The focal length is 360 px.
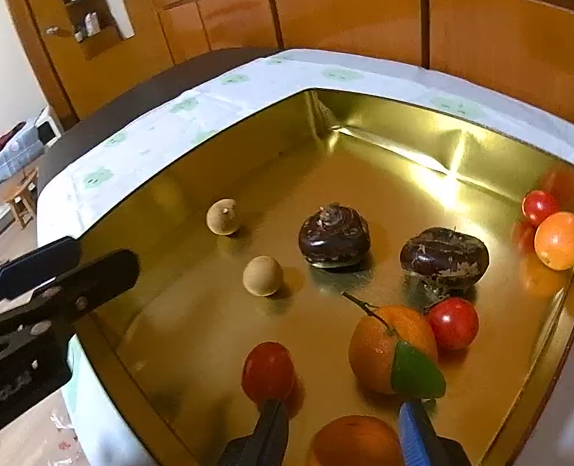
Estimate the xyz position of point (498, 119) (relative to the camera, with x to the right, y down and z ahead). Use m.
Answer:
(0.221, -0.137, 0.332)

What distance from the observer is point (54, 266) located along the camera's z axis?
0.549 ft

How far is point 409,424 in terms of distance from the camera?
9.0 centimetres

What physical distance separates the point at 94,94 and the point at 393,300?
2667 millimetres

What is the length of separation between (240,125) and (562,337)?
0.280 metres

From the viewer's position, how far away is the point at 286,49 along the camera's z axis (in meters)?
0.687

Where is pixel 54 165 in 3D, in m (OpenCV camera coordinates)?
(-0.443, -0.152, 0.575)

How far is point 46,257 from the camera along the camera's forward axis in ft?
0.534

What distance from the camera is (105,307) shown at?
9.85 inches

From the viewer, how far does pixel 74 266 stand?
7.05 inches

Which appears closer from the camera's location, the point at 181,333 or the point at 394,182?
the point at 181,333

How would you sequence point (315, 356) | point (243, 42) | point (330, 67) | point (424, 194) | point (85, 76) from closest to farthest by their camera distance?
point (315, 356)
point (424, 194)
point (330, 67)
point (243, 42)
point (85, 76)

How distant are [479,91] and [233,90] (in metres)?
0.356

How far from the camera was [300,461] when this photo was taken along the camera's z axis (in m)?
0.145

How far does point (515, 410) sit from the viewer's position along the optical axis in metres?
0.124

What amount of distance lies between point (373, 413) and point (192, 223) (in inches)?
8.17

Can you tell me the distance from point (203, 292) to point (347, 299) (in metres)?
0.097

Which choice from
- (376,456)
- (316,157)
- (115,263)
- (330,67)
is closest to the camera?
(376,456)

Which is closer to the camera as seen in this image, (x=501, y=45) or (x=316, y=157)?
(x=316, y=157)

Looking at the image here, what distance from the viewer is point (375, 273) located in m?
0.215

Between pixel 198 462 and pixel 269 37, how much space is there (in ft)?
2.762

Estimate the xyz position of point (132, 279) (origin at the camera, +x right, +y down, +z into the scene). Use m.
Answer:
(-0.070, 0.018, 0.151)

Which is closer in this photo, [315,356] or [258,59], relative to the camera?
[315,356]
